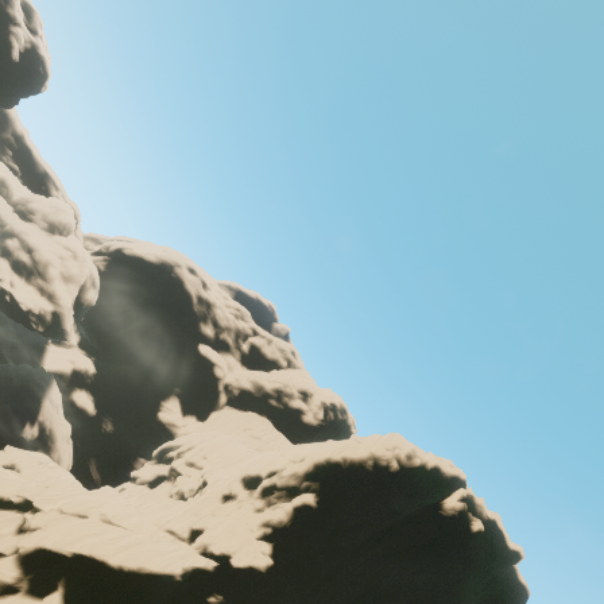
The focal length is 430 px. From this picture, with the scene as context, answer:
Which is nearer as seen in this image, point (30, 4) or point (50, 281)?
point (30, 4)

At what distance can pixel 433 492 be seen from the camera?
1506 inches

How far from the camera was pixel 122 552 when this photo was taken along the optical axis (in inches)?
1094

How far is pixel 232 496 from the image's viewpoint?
136 feet

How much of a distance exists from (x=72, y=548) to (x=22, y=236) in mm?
66897

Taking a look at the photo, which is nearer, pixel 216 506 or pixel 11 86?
pixel 216 506

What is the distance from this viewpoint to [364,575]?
35691mm

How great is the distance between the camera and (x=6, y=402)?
68602mm

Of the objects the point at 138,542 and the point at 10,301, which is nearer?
the point at 138,542

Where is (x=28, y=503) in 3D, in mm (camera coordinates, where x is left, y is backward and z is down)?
(20205, -34120, 15336)

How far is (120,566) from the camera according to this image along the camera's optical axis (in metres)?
27.1

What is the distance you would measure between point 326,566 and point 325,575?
0.81m

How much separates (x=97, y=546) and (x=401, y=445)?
2549 cm

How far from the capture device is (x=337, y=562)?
35.7 metres

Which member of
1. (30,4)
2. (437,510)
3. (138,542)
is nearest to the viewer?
(138,542)

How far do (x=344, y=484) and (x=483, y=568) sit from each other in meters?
16.4

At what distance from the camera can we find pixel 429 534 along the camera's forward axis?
34.6m

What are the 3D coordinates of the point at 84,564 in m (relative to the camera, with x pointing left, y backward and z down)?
(13.20, -27.35, 16.31)

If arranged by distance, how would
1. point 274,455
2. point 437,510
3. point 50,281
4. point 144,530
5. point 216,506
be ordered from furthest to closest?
point 50,281 → point 274,455 → point 216,506 → point 437,510 → point 144,530

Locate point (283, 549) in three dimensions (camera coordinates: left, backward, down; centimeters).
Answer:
(128, -3468, 2049)

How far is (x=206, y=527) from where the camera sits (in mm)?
35688

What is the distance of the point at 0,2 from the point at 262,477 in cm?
6355

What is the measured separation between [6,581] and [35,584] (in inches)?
71.6
